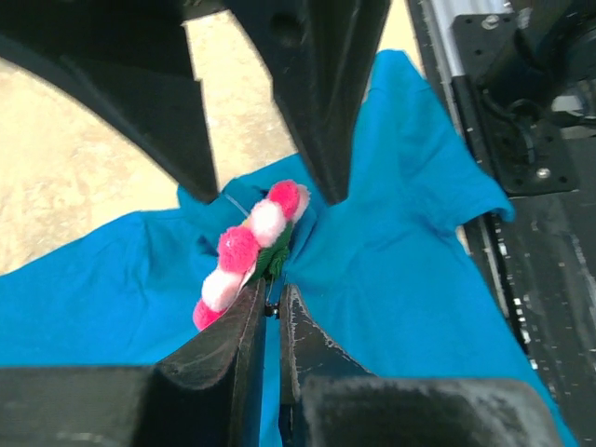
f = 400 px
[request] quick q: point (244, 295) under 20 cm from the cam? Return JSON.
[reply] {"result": true}
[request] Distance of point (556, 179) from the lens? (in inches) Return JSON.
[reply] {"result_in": 13.6}
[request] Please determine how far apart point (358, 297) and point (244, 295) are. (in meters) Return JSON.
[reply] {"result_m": 0.197}
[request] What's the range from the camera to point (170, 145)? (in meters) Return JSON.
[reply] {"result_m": 0.160}
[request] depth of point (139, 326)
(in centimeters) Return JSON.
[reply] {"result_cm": 29.2}
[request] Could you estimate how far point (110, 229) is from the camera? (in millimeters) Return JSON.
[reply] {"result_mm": 317}
